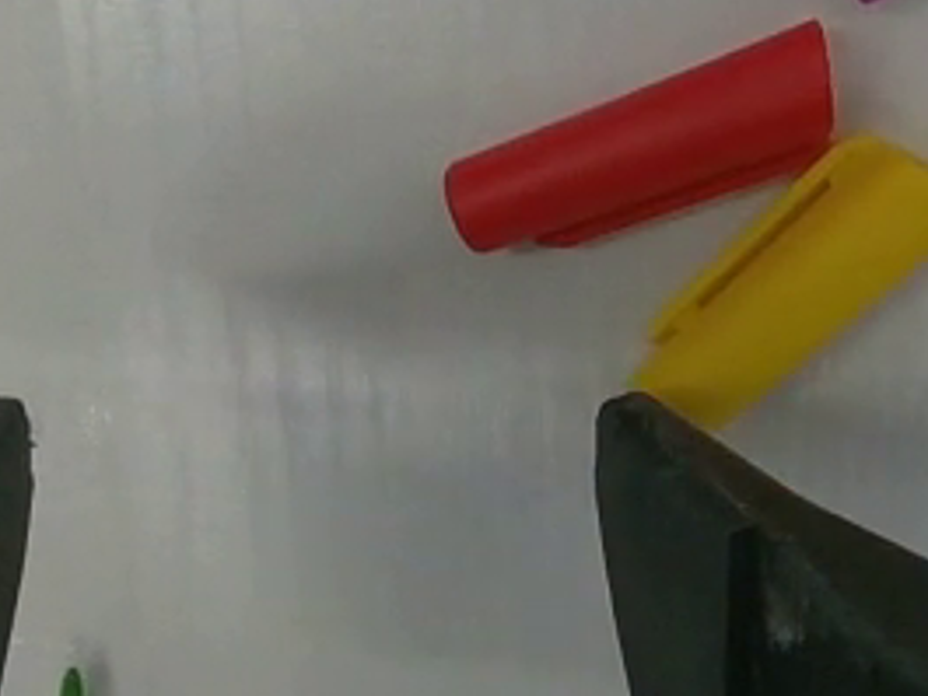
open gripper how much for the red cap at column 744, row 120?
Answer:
0.014 m
